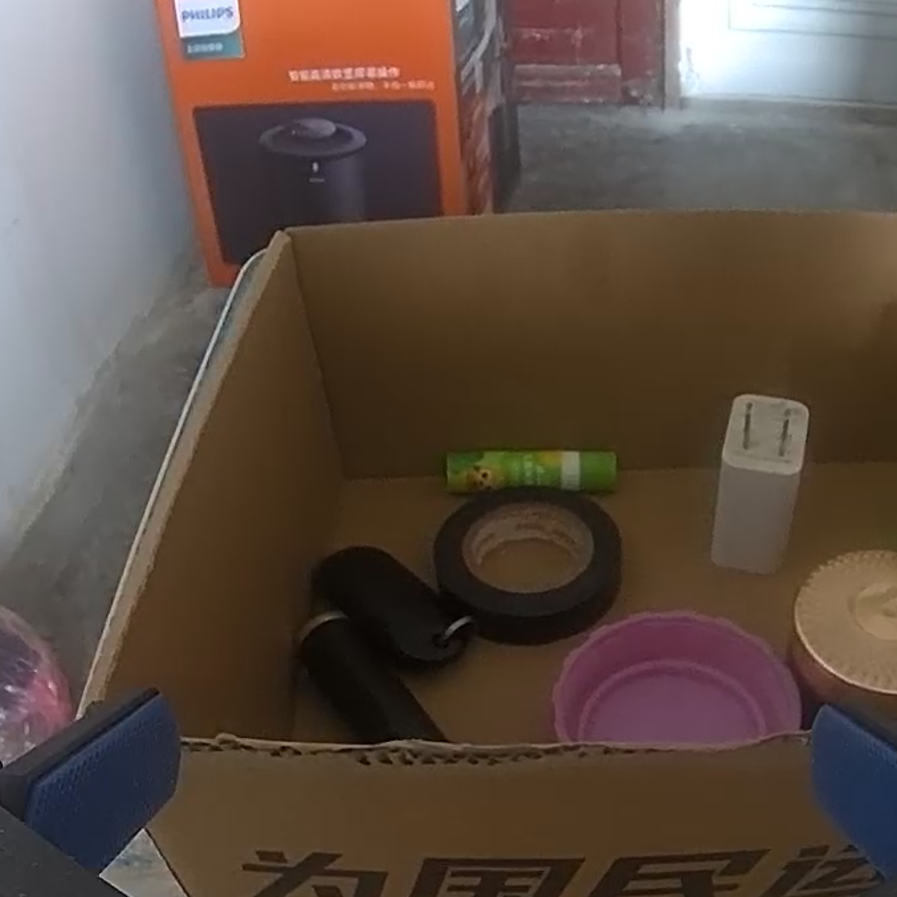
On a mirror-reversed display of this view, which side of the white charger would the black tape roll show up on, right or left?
right
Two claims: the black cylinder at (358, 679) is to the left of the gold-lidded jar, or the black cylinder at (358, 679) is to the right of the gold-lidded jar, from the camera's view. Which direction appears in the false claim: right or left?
right
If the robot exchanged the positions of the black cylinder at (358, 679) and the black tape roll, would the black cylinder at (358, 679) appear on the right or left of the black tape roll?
right
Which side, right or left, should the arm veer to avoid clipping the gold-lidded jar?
left
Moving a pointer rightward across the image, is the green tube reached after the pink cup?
no
